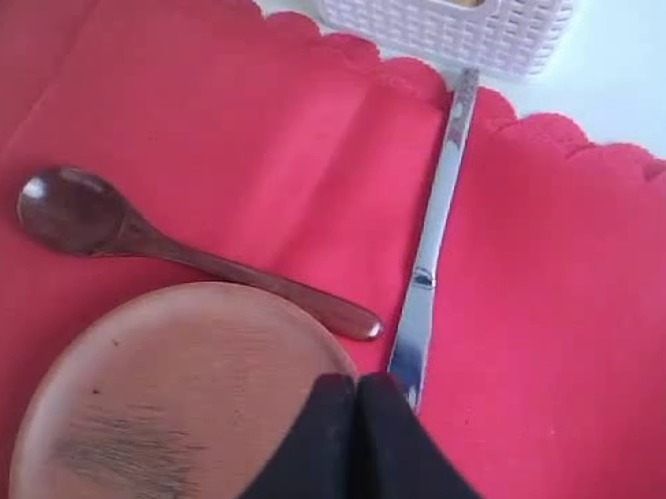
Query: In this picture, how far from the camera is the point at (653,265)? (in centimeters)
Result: roughly 29.1 cm
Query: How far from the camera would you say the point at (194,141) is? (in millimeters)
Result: roughly 335 mm
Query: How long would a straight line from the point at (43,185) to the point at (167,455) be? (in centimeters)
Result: roughly 14.4 cm
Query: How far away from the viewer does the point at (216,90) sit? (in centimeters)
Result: roughly 34.3 cm
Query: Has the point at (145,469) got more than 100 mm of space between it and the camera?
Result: yes
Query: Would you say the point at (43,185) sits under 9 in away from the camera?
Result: no
